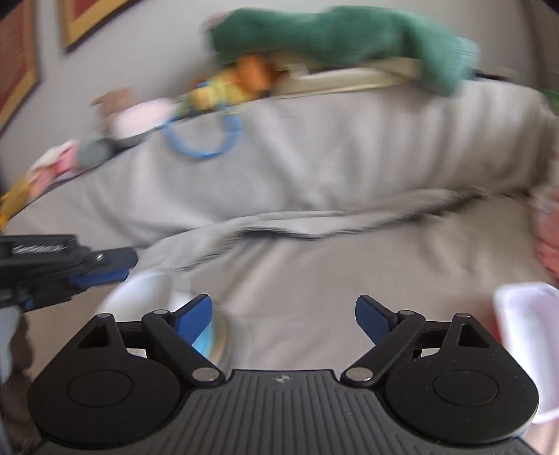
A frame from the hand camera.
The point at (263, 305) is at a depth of 37.8 cm.
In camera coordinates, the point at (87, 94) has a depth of 67.6 cm.
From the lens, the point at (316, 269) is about 41.8 cm away.
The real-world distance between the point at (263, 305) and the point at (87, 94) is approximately 101.4 cm.
